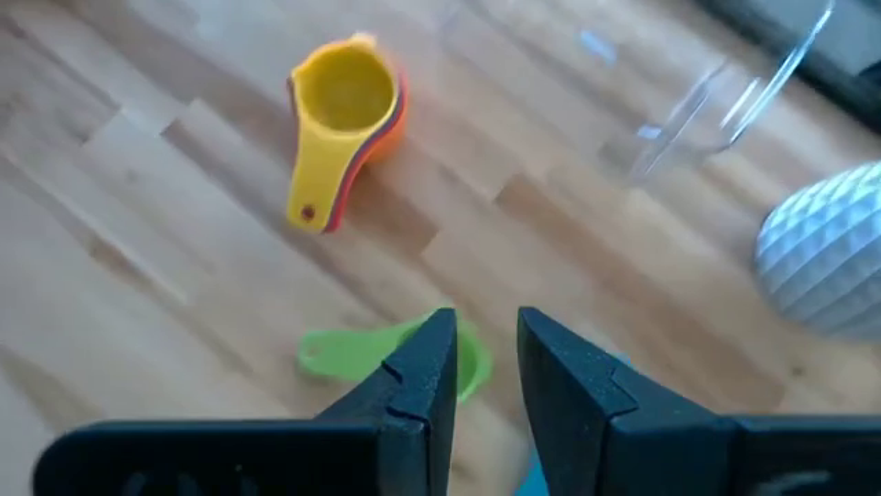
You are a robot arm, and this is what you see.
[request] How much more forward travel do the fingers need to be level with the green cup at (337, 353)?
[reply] approximately 18.2 cm
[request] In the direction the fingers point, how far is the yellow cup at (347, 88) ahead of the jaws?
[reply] approximately 26.9 cm
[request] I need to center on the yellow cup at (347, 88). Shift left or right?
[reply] left
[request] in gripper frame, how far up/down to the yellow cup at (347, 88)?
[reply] up by 5.1 cm
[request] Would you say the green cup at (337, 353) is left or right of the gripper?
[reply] left
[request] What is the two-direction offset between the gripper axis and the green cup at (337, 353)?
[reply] left by 9.2 cm, down by 12.9 cm
